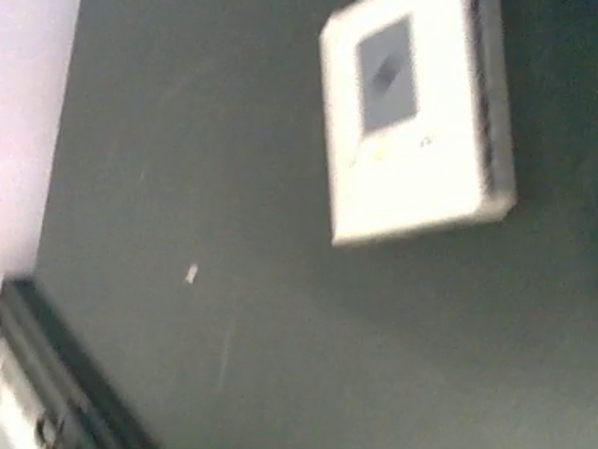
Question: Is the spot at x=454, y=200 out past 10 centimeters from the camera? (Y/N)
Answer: Y.

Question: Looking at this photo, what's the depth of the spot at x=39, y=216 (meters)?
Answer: ~0.647 meters.

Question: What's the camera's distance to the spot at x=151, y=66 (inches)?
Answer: ~17.0 inches.

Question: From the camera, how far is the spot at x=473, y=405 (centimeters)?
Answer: ~23.5 centimeters.

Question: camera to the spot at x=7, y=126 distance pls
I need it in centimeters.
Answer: ~59.6 centimeters.

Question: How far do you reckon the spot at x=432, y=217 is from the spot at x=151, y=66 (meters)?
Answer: ~0.264 meters.

